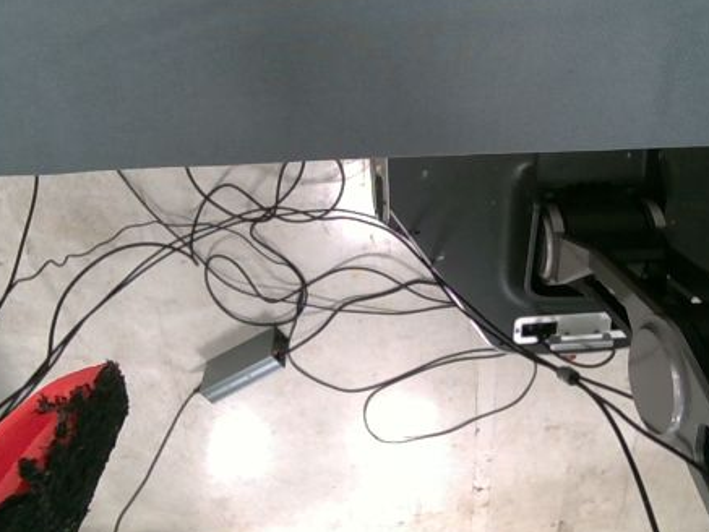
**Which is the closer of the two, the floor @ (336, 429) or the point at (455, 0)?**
the point at (455, 0)

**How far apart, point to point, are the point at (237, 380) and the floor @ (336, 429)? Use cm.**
38.9 centimetres

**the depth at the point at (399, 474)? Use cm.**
182.1 centimetres

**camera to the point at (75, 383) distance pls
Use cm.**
8.7 centimetres

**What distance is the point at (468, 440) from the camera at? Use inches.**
68.4 inches

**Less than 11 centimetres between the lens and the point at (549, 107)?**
nope

